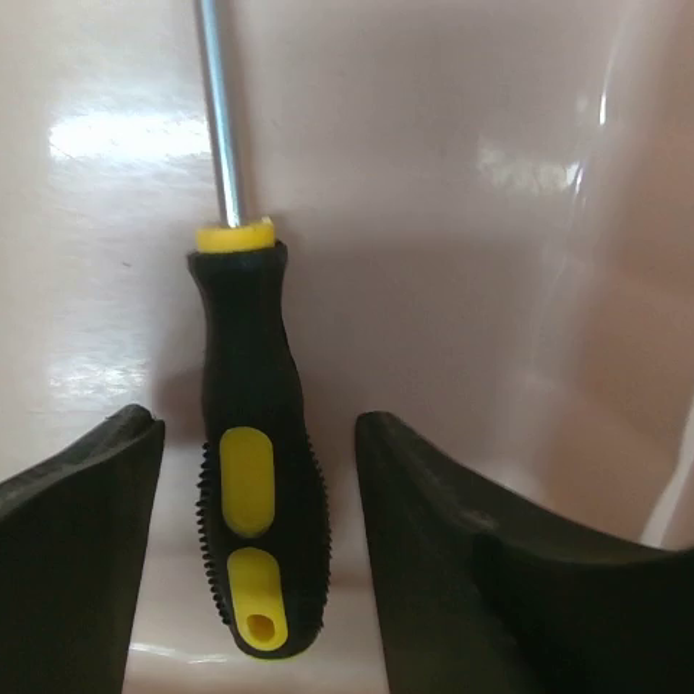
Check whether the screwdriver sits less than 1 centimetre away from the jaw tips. no
